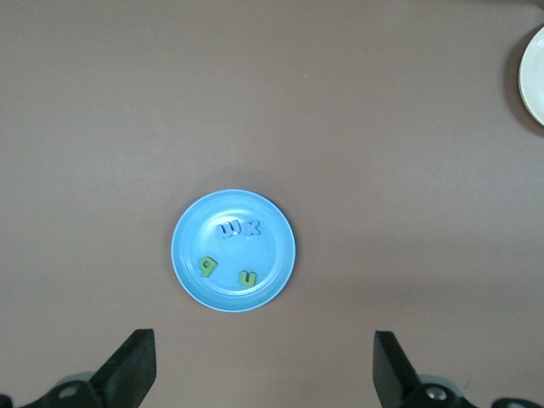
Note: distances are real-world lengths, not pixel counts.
What is the direct line distance between the spot at (525, 304) and the spot at (440, 112)? Tell me briefly.
=> Somewhere around 36.5 centimetres.
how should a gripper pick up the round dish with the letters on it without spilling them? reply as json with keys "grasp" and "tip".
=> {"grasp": "pinch the rim gently", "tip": "keep it level and move slowly so the letters don't slide off"}
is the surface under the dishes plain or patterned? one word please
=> plain
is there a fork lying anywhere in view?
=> no, there's no fork here
Distance between the spot at (378, 162) and the blue plate at (185, 250) please
Tell me briefly.
=> roughly 35.4 centimetres
